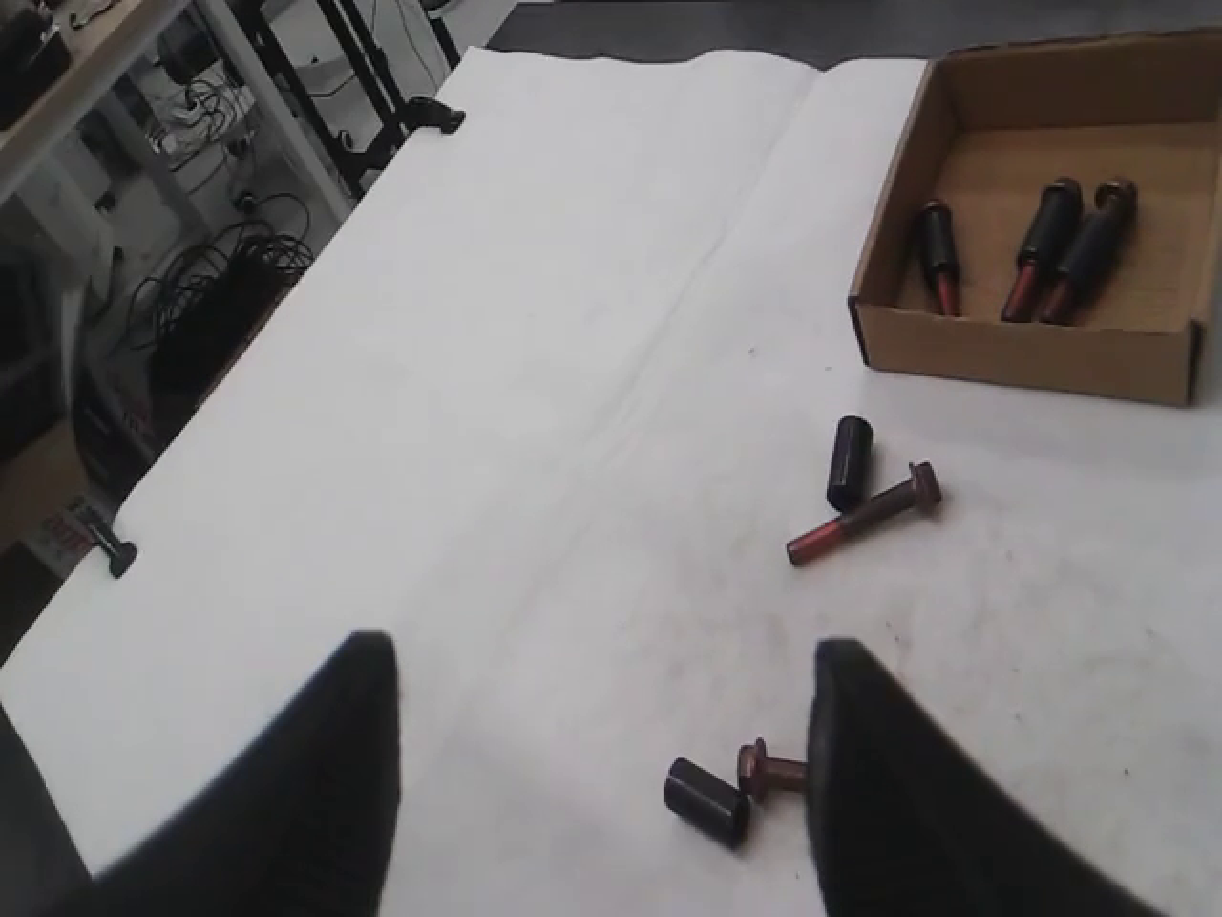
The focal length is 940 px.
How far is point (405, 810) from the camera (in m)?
0.40
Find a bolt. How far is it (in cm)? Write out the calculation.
Pixel: (919, 491)
Opposite edges: (798, 566), (936, 477)
Size in pixels = √((936 − 798)² + (566 − 477)²) = 164 px
Actual size ≈ 6.5 cm
Depth = focal length × actual size / size in pixels = 940 × 6.5 / 164 = 37.3 cm
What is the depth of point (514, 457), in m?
0.49
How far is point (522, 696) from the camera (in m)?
0.40
